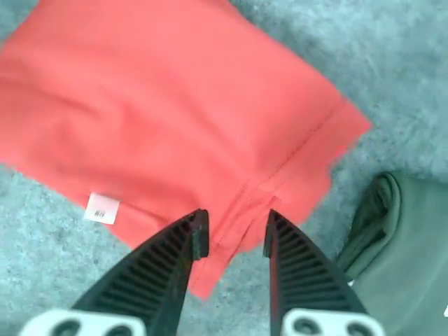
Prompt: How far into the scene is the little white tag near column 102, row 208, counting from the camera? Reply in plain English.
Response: The distance from the camera to the little white tag near column 102, row 208 comes out to 20.0 cm.

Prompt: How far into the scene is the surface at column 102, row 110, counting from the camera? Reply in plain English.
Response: The distance from the camera to the surface at column 102, row 110 comes out to 16.4 cm.

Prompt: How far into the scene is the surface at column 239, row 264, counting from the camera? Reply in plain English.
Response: The distance from the camera to the surface at column 239, row 264 comes out to 23.5 cm.

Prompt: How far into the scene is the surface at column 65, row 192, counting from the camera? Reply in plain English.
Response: The distance from the camera to the surface at column 65, row 192 comes out to 20.0 cm.

